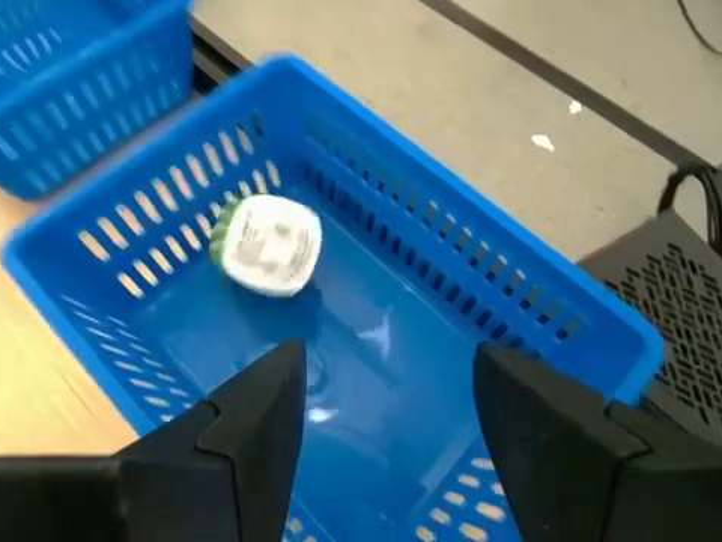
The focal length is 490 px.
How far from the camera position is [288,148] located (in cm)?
18.7

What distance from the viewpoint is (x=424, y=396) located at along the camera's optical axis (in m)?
0.173

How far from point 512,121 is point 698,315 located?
3.146 feet

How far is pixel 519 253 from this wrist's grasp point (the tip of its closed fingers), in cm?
5.6

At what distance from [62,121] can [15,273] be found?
75 millimetres

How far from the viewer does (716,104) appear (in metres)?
1.415

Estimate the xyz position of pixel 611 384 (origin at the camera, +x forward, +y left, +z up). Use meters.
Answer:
(0.127, -0.064, -0.029)

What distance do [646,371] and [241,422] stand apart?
10.7cm

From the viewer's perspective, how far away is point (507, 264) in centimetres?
14.6

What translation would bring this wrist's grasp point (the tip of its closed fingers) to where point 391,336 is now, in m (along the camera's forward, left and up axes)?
(0.072, -0.005, -0.005)

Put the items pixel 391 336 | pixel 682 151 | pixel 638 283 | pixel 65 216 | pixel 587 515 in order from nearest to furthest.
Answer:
1. pixel 587 515
2. pixel 65 216
3. pixel 391 336
4. pixel 638 283
5. pixel 682 151

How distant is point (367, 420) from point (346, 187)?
0.276ft

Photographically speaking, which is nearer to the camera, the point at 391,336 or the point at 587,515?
the point at 587,515

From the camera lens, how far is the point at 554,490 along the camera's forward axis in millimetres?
73

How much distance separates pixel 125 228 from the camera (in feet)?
0.504

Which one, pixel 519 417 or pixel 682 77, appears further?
pixel 682 77

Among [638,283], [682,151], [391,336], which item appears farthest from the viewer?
[682,151]

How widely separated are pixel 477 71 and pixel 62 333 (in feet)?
4.883

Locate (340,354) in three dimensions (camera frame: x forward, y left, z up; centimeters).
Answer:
(17.8, 0.8, -3.0)

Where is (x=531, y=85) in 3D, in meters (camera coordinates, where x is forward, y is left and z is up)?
(1.411, -0.487, 0.532)

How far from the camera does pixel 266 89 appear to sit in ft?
0.539

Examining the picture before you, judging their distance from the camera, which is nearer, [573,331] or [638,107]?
[573,331]

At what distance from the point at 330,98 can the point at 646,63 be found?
5.458ft

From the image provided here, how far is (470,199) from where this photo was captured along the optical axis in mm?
142

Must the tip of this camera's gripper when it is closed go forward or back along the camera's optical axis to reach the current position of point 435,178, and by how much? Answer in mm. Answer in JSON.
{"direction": "forward", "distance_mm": 37}

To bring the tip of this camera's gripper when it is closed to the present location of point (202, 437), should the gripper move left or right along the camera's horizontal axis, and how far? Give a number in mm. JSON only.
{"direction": "left", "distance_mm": 26}

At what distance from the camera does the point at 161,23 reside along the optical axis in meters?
0.172
